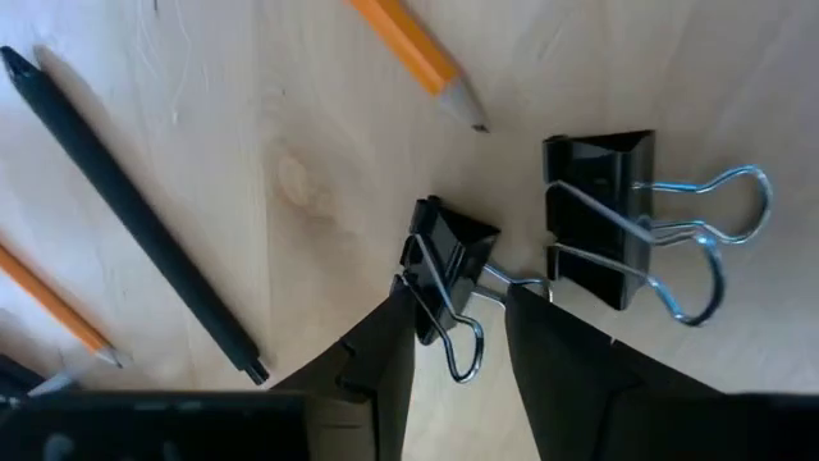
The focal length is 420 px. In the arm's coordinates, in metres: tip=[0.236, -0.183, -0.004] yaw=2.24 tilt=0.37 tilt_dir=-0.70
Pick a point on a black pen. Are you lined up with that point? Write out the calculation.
Black pen: pixel (41, 94)
Spot straight below the gripper: (451, 307)
Offset right in the image: about -0.145 m
Offset up in the image: about 0.049 m
Image right, in the arm's axes = (cos(yaw), sin(yaw)) = (cos(2.24), sin(2.24)) = (-0.620, 0.784)
Image up, in the arm's axes = (-sin(yaw), cos(yaw)) = (-0.784, -0.620)
Move = offset right * image right + offset up * image up = -0.145 * (-0.620, 0.784) + 0.049 * (-0.784, -0.620) = (0.051, -0.144) m
Target = tip + move = (0.236, -0.183) + (0.051, -0.144) = (0.287, -0.327) m
Length of the move = sqrt(0.051^2 + (-0.144)^2) = 0.153 m
Lined up (within 0.02 m)? 0.153 >= 0.02, so no
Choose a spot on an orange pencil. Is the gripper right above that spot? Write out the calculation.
Orange pencil: pixel (425, 59)
Spot straight below the gripper: (451, 307)
Offset right in the image: about -0.007 m
Offset up in the image: about 0.060 m
Image right, in the arm's axes = (cos(yaw), sin(yaw)) = (cos(2.24), sin(2.24)) = (-0.620, 0.784)
Image up, in the arm's axes = (-sin(yaw), cos(yaw)) = (-0.784, -0.620)
Move = offset right * image right + offset up * image up = -0.007 * (-0.620, 0.784) + 0.060 * (-0.784, -0.620) = (-0.043, -0.043) m
Target = tip + move = (0.236, -0.183) + (-0.043, -0.043) = (0.193, -0.226) m
Length of the move = sqrt((-0.043)^2 + (-0.043)^2) = 0.061 m
Lined up (within 0.02 m)? 0.061 >= 0.02, so no
